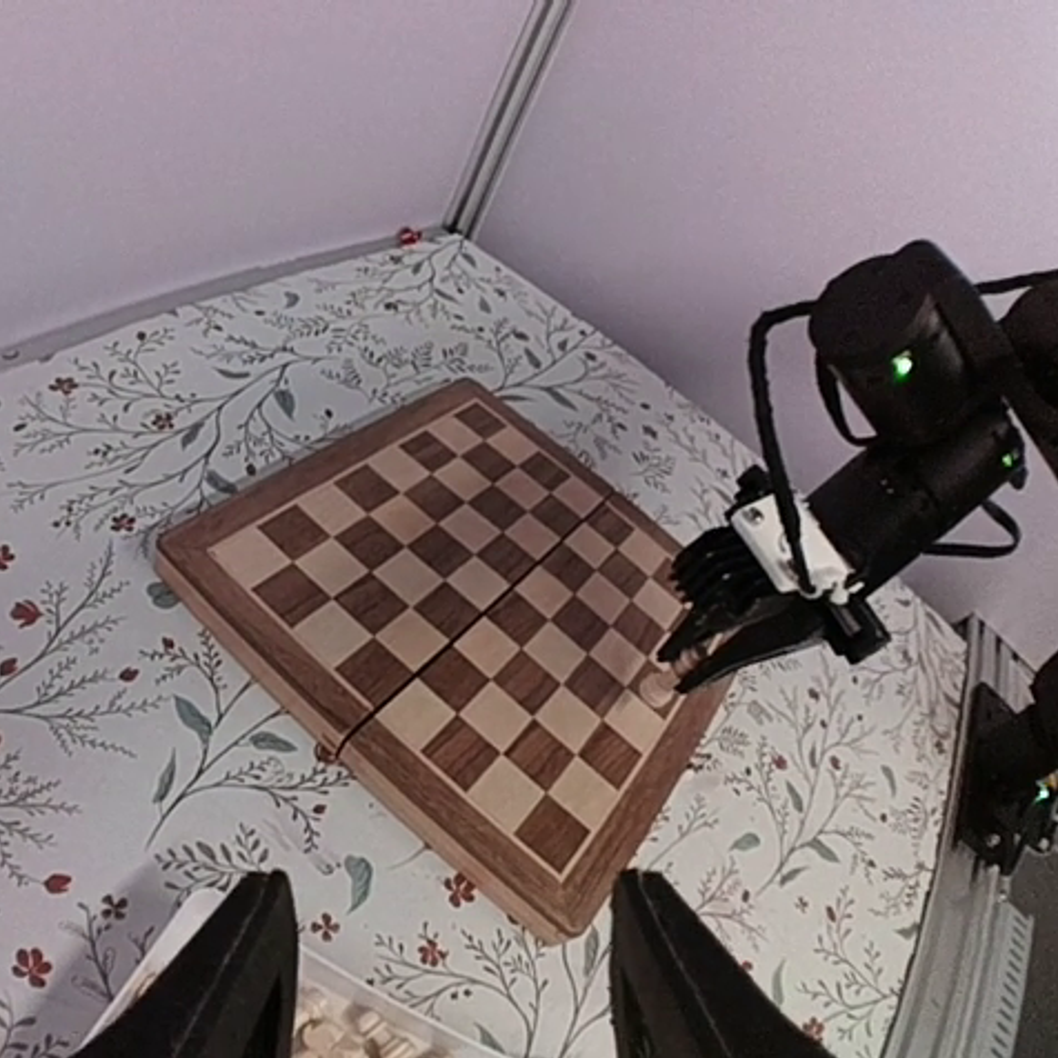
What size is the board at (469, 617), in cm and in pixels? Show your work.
Real size: about 28.3 cm
Edges: (299, 463), (666, 796)
Apparent size = sqrt((666 - 299)^2 + (796 - 463)^2) = 496 px
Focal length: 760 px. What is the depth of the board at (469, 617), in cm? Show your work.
Depth = focal length * real size / apparent size = 760 * 28.3 / 496 = 43.4 cm
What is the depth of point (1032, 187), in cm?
48.5
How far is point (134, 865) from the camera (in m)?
0.29
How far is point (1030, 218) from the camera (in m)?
0.50
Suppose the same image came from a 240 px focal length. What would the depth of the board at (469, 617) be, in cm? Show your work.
Depth = focal length * real size / apparent size = 240 * 28.3 / 496 = 13.7 cm
